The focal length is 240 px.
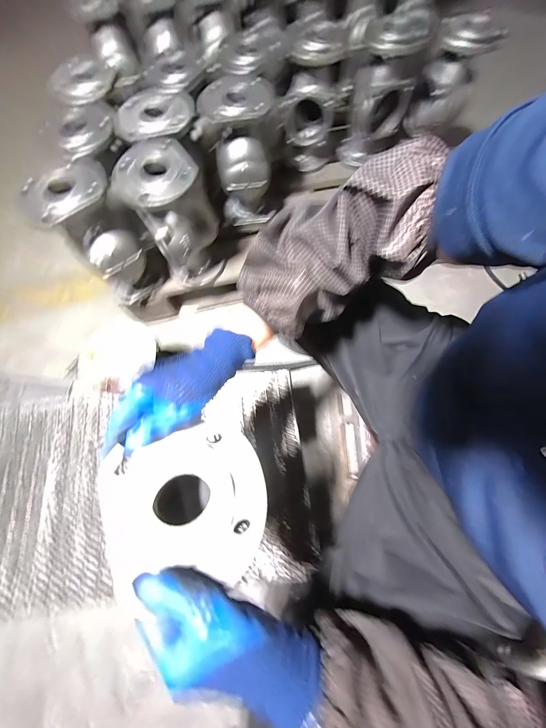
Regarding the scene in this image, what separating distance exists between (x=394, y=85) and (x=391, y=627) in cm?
111.2

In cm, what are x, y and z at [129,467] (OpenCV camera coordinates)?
(-13.8, 9.9, 23.3)

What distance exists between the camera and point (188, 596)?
181 mm

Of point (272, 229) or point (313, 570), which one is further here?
point (313, 570)

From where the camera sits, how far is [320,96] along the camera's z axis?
2.160ft

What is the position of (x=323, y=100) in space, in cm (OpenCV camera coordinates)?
(13.7, -72.0, 66.6)

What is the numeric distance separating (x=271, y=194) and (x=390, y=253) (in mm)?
789

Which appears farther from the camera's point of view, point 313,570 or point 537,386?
point 313,570

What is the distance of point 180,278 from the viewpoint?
708mm

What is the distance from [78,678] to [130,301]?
35.09 inches

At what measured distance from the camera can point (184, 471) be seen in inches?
9.46

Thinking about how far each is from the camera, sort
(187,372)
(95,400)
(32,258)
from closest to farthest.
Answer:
(187,372) < (95,400) < (32,258)

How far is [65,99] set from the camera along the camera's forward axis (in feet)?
1.74

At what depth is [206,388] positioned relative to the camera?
0.24 meters

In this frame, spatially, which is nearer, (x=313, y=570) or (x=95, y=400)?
(x=313, y=570)

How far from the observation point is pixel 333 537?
604 millimetres

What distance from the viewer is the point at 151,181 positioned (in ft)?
1.51

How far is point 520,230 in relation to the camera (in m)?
0.15

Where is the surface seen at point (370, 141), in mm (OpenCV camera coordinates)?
(316, -721, 792)

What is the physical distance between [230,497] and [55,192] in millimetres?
615

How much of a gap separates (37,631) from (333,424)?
34.25 inches

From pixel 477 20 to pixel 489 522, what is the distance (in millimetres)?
1092

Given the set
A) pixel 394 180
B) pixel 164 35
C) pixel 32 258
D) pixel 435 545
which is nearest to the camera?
pixel 394 180
